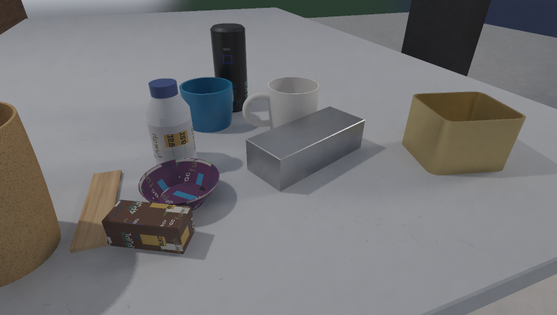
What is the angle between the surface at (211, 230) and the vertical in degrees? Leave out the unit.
90

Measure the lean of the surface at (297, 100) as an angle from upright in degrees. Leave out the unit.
0

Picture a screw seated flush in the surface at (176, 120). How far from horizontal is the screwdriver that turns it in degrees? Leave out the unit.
1

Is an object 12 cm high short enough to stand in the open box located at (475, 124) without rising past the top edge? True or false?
False.

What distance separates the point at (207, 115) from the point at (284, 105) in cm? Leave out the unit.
11

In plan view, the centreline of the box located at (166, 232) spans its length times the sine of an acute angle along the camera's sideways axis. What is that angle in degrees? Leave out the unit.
83

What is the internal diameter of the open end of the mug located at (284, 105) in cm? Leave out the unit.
7

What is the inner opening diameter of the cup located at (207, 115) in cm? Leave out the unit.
7

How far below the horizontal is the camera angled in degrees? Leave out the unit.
32

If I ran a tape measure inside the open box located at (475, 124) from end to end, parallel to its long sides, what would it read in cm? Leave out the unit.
10

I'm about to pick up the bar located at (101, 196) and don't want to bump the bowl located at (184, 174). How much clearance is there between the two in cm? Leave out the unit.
3

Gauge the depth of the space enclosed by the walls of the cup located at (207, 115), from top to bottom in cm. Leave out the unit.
6

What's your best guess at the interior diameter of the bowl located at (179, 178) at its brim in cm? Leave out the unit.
8

